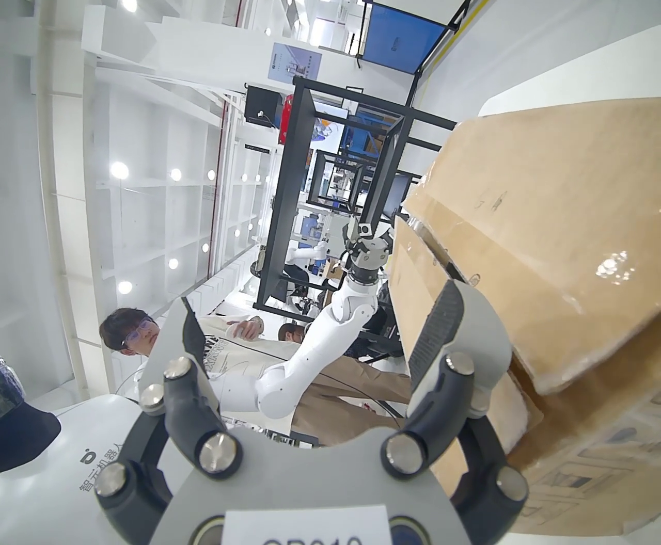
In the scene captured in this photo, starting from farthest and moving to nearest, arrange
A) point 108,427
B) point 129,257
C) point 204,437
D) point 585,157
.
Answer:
point 129,257 → point 108,427 → point 585,157 → point 204,437

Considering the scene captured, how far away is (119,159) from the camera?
383.8 cm

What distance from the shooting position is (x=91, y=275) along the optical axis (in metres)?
3.457

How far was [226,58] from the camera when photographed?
3.306 m

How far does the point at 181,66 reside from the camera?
3404mm

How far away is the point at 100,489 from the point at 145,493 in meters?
0.011

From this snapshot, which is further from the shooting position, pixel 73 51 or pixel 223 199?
pixel 223 199

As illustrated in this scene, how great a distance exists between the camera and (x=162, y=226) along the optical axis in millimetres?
5047

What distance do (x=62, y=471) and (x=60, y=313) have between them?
4.637 meters

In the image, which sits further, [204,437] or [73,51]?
[73,51]

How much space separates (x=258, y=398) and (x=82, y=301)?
4.460m

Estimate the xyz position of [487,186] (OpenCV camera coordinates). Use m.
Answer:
(0.125, -0.068, 0.186)

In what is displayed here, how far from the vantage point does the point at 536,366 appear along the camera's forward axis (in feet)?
0.329

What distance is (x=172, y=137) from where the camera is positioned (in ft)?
15.367

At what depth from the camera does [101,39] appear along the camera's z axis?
2.856 meters

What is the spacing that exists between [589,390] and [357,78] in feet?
13.721

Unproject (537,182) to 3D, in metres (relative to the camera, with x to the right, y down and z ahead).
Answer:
(0.125, -0.054, 0.139)

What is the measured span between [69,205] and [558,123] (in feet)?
15.692

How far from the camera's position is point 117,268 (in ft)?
13.608

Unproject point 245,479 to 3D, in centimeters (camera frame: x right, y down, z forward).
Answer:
(-1.8, 4.6, 5.6)

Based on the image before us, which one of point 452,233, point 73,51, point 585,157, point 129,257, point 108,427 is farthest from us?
point 129,257

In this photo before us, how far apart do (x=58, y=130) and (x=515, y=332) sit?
486.1 centimetres
